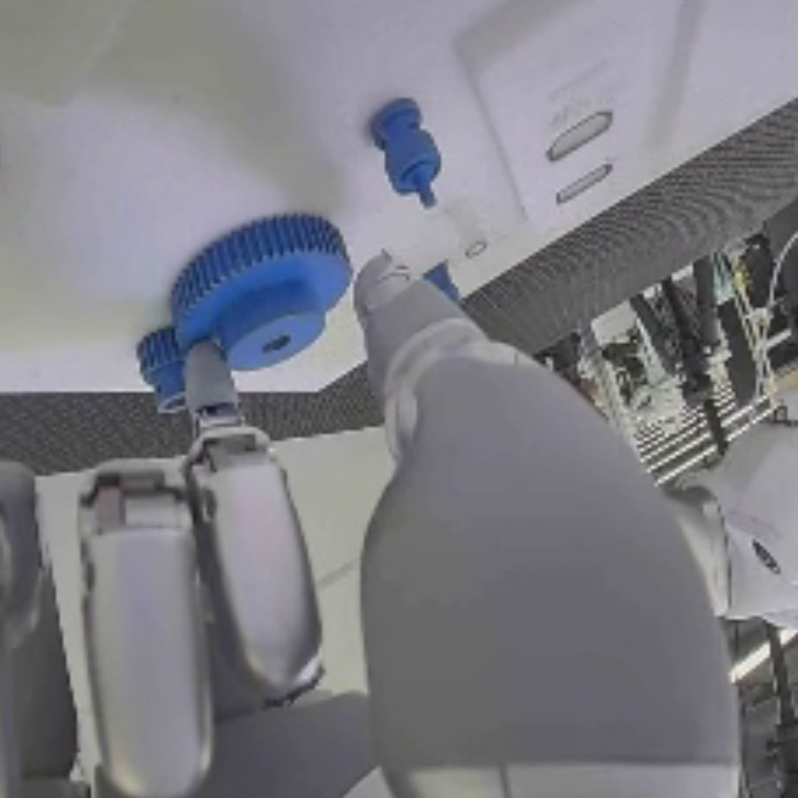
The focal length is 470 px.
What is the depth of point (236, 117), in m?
0.092
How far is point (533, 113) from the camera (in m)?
0.116
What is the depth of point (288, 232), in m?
0.132
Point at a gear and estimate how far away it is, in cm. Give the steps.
Location: (257, 285)
Edges: (181, 334), (344, 253)
Apparent size = √((344 - 181)² + (334 - 253)²) = 182 px
Real size ≈ 5.5 cm
Distance from the camera = focal length · real size / apparent size = 470 · 5.5 / 182 = 14.2 cm
